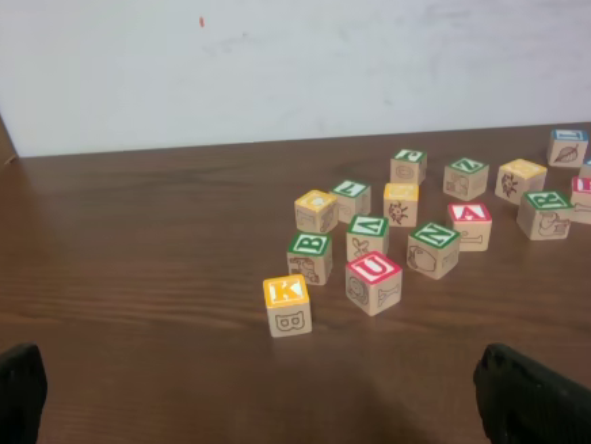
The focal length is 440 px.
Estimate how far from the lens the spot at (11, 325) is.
approximately 346 mm
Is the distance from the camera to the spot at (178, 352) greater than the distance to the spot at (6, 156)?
no
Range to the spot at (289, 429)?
approximately 257 mm
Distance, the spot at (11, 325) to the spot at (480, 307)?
approximately 369 mm
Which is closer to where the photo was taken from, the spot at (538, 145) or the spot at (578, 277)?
the spot at (578, 277)
